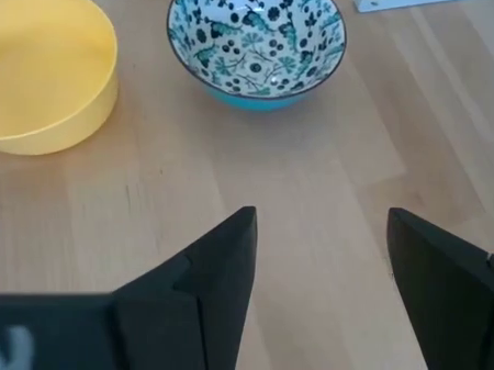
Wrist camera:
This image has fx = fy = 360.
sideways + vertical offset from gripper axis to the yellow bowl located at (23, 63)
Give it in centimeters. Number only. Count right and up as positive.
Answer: [-21.1, 4.0]
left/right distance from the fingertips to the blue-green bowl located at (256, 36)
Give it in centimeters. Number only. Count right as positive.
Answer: -3.6
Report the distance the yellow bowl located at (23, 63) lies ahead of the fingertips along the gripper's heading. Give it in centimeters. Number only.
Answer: 18.5
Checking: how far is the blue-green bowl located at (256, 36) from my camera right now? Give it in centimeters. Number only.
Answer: 28.9
